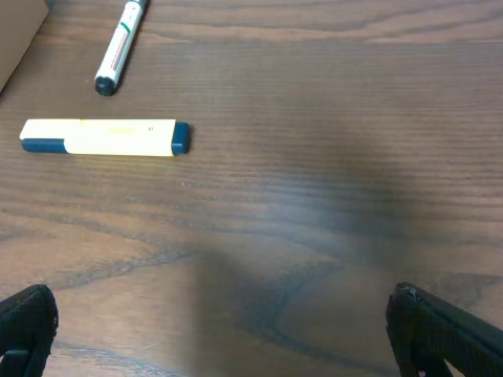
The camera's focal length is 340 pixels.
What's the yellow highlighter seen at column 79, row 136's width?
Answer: Best guess: 0.024 m.
